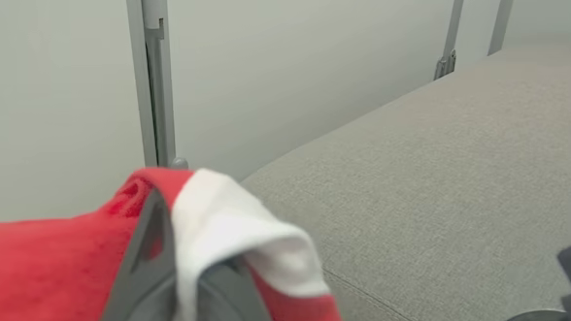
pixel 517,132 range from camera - 693 millimeters
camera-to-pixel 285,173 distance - 613 millimeters
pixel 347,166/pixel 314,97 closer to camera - pixel 347,166
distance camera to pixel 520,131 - 693 millimeters
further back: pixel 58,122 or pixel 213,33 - pixel 213,33
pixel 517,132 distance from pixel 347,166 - 245 millimeters
